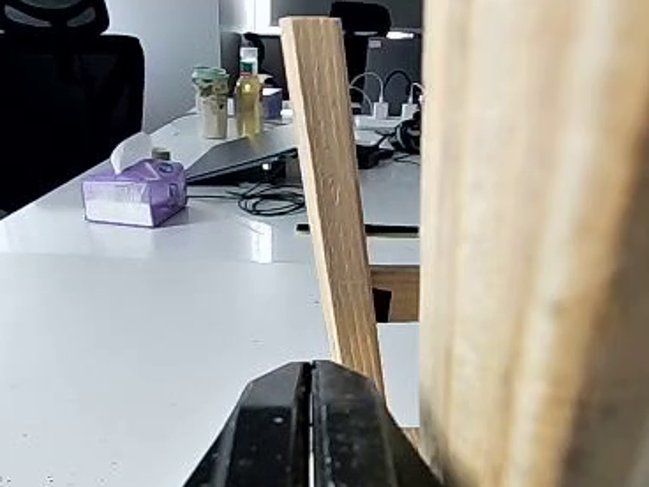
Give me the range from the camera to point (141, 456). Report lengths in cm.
30.2 centimeters
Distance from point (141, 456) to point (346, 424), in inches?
10.9 inches
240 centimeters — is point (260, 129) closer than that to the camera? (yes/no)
yes
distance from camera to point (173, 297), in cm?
51.3 centimeters
